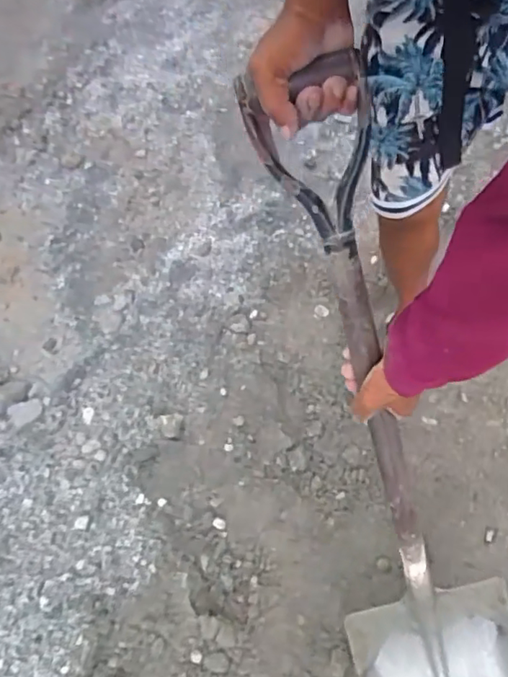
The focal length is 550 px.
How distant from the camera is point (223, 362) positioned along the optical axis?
45.20 inches

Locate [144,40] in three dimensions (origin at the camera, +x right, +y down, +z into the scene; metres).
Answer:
(-0.337, -0.935, 1.664)

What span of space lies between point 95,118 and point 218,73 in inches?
14.99

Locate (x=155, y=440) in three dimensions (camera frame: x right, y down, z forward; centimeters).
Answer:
(-18.2, 18.8, 109.8)

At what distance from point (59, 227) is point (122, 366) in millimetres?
490

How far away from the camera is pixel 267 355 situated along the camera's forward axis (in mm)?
1153

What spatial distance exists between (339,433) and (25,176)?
113.1cm

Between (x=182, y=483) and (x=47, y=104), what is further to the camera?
(x=47, y=104)

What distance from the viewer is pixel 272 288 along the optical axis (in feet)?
3.97

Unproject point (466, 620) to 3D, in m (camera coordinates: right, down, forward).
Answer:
(0.314, 0.407, 0.811)

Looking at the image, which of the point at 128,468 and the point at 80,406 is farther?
the point at 80,406

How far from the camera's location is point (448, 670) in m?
0.82

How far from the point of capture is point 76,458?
114.3 cm

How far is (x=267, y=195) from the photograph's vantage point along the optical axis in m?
1.32

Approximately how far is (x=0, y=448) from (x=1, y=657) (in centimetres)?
39.2

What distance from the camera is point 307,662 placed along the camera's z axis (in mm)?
948

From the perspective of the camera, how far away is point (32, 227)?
1.49 m

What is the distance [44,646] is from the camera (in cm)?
94.5

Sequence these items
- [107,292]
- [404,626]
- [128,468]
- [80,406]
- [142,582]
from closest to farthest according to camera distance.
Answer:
[404,626]
[142,582]
[128,468]
[80,406]
[107,292]

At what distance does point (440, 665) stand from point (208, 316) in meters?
0.76

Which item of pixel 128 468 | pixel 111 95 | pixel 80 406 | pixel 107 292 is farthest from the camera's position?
pixel 111 95

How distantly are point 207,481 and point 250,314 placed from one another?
0.36m

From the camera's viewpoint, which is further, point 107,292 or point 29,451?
point 107,292
